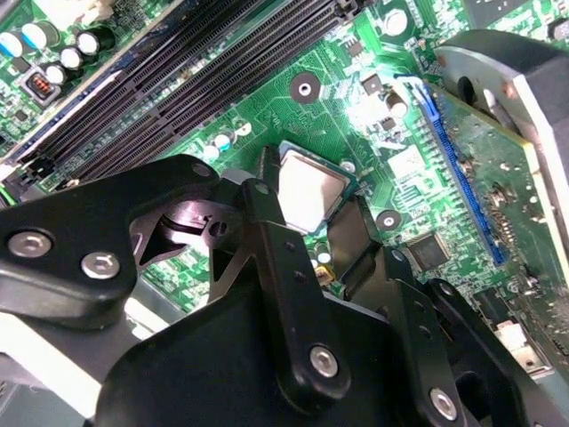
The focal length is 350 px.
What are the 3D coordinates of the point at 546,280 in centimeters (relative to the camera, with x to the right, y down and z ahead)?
(8.5, 2.2, 11.3)

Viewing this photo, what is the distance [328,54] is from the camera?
131 mm

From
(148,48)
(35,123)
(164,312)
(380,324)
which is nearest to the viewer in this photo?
(380,324)

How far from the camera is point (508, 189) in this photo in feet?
0.321

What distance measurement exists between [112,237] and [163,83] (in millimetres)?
82

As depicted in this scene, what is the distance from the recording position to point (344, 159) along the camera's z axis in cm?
15.3

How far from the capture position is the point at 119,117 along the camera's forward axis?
0.455 feet

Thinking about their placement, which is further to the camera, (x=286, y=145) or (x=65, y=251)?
(x=286, y=145)

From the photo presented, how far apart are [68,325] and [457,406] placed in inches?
3.04

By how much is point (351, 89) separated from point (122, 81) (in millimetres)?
87

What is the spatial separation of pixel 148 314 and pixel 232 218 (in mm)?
96

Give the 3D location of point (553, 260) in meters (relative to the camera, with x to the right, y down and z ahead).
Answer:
(0.073, 0.013, 0.094)

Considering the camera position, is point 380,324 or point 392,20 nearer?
point 380,324

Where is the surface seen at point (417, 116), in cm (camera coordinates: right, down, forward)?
(5.5, -3.9, 14.3)

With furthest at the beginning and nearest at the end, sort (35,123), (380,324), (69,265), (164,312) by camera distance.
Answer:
(164,312) > (35,123) > (380,324) > (69,265)

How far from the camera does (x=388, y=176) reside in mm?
158

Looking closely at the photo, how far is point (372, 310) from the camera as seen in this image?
0.341ft

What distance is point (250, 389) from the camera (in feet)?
0.199

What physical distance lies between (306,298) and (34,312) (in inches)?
2.01

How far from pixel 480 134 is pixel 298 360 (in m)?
0.078

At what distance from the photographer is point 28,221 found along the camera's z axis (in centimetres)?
6.6

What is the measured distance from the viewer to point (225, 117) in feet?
0.473

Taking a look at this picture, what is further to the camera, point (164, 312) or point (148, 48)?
point (164, 312)
